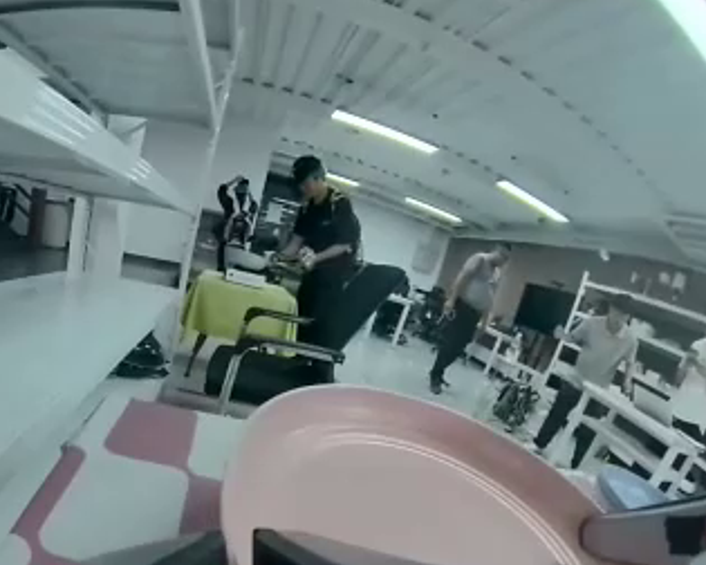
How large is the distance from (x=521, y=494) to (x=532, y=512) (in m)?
0.01

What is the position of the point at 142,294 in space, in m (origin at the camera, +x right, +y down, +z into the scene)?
(-0.884, 0.017, 1.265)

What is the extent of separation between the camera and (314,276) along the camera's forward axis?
94.55 inches

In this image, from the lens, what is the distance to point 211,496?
16.8 cm

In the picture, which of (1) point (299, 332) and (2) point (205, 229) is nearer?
(1) point (299, 332)

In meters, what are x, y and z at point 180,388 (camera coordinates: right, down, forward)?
(-0.923, 0.561, 1.601)

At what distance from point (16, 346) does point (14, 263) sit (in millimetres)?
3368

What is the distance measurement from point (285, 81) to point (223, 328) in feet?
10.61

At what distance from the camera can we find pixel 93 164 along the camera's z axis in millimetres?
374

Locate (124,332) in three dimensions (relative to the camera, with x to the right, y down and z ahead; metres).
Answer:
(-0.584, 0.109, 0.735)

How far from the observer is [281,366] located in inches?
51.18

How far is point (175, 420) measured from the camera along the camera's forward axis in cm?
23.3

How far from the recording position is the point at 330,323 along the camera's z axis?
1.36m

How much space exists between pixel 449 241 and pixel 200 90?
19.433 ft

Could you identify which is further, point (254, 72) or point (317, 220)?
point (254, 72)

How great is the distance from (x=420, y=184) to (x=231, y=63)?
4973mm

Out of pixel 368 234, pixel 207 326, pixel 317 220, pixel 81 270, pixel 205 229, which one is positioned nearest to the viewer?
pixel 81 270

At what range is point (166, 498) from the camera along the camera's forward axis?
5.85 inches

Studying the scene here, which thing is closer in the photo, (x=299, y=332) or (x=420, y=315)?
(x=299, y=332)

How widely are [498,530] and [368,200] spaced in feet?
19.69

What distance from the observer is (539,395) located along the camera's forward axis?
3490 millimetres

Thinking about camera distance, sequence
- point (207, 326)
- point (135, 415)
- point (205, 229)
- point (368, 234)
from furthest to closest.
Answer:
point (368, 234)
point (205, 229)
point (207, 326)
point (135, 415)

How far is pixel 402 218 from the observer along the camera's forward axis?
618.1 cm
